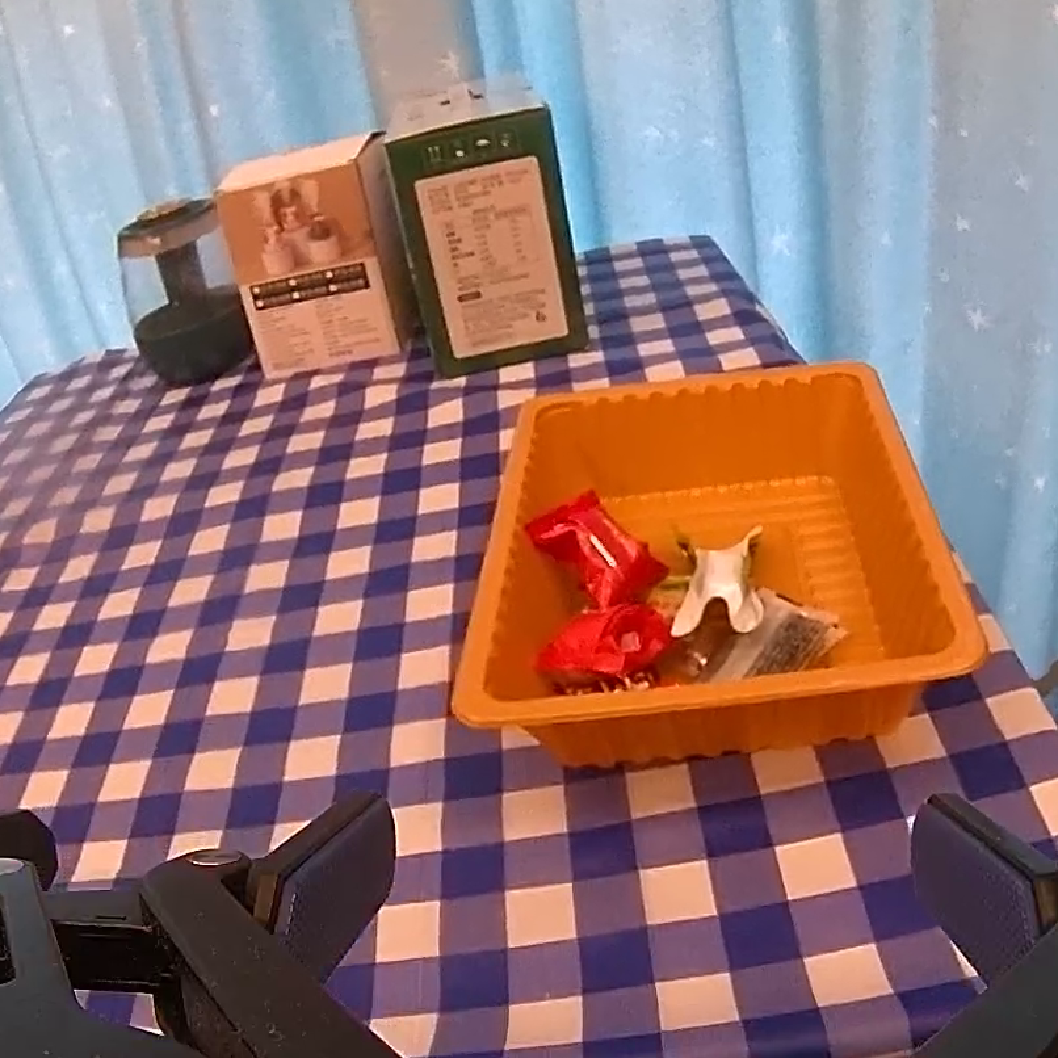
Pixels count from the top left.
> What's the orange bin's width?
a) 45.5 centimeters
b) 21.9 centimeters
b)
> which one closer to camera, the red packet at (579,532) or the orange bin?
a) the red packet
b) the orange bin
a)
